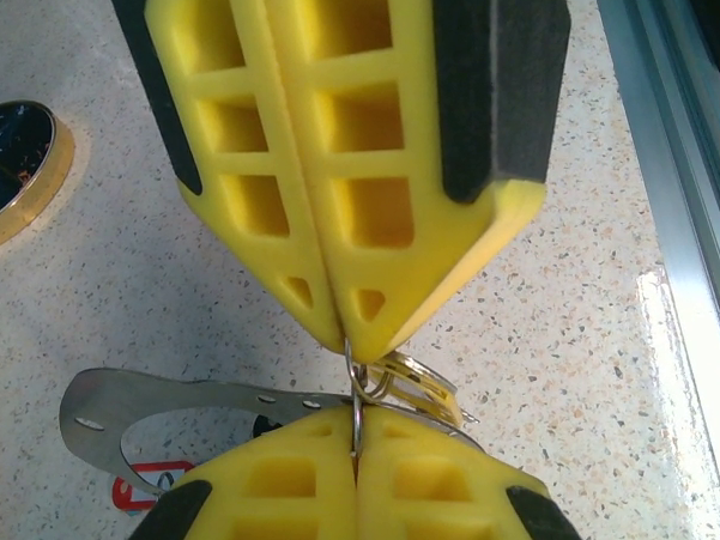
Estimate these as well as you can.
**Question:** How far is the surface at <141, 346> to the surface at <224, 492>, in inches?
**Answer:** Just about 9.6 inches.

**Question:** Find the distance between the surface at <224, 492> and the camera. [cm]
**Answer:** Around 6.3 centimeters.

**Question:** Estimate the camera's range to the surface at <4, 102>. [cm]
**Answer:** Close to 44.7 centimeters.

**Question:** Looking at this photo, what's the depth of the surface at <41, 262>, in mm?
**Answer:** Approximately 330 millimeters.

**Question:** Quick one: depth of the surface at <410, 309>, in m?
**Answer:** I'd estimate 0.064 meters.

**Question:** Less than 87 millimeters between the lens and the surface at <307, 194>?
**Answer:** Yes.

